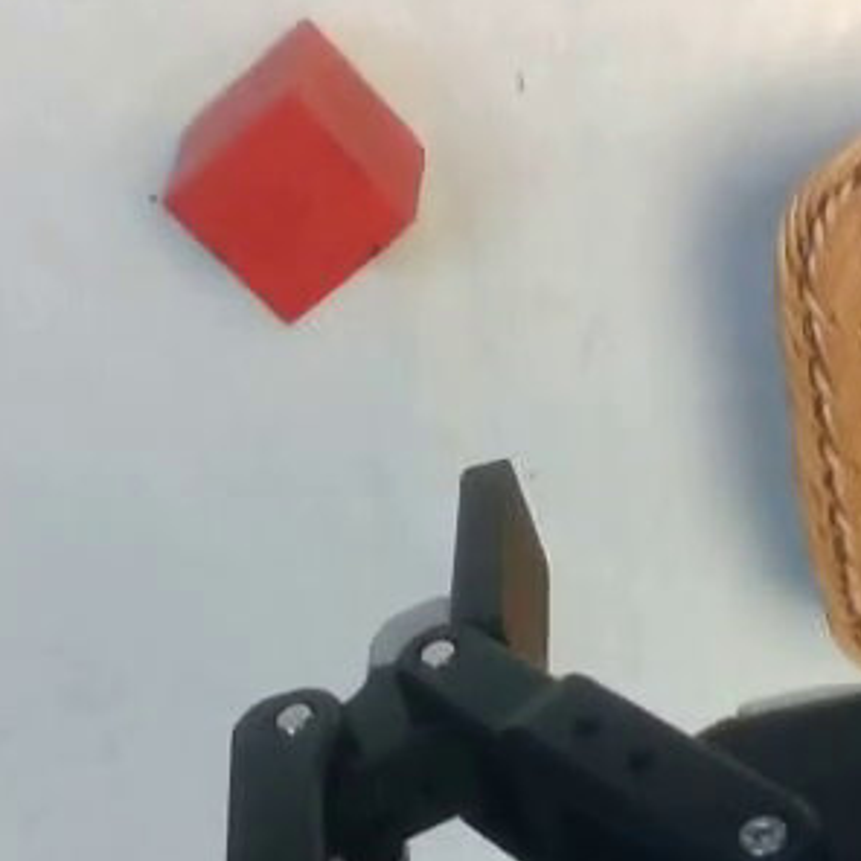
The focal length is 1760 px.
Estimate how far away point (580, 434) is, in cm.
57.9
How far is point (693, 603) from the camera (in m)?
0.624
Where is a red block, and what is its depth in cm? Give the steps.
Pixel: (295, 178)
Edges: (215, 251), (380, 100)
Span in pixels = sqrt((380 - 215)^2 + (251 - 100)^2) = 224 px
Actual span: about 6.4 cm
Depth = focal length * actual span / span in pixels = 1760 * 6.4 / 224 = 50.3 cm
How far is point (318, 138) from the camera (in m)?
0.461
